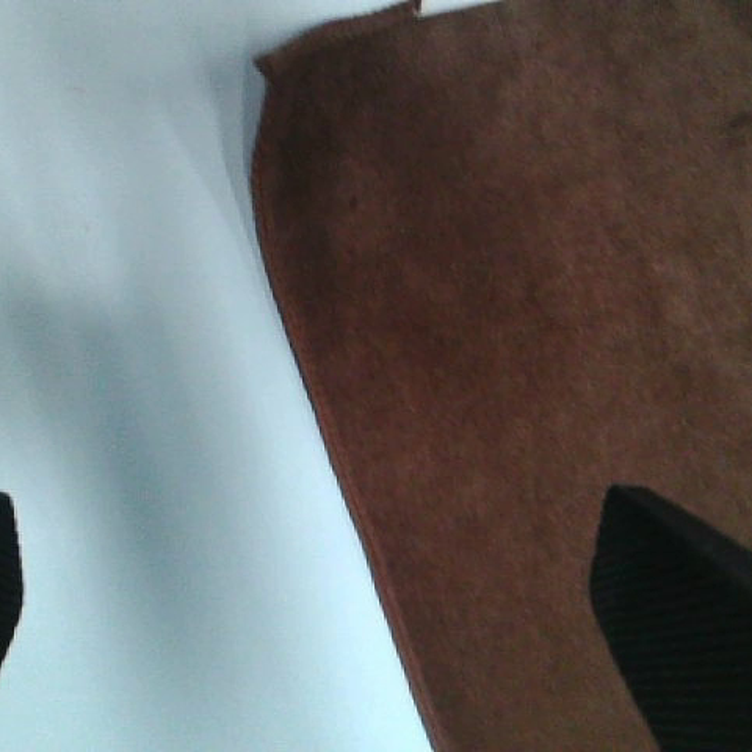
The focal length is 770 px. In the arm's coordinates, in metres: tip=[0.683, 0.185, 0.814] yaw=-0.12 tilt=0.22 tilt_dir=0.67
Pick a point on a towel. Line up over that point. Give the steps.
Towel: pixel (547, 361)
Spot straight below the gripper: (252, 394)
Gap right in the image ~ 0.084 m
Gap up in the image ~ 0.007 m
Image right, in the arm's axes = (cos(yaw), sin(yaw)) = (cos(-0.12), sin(-0.12)) = (0.993, -0.120)
Image up, in the arm's axes = (-sin(yaw), cos(yaw)) = (0.120, 0.993)
Move = gap right * image right + gap up * image up = 0.084 * (0.993, -0.120) + 0.007 * (0.120, 0.993) = (0.084, -0.003) m
Target = tip + move = (0.683, 0.185) + (0.084, -0.003) = (0.767, 0.182) m
Length of the move = sqrt(0.084**2 + (-0.003)**2) = 0.084 m
Already lined up (within 0.02 m)? 0.084 >= 0.02, so no
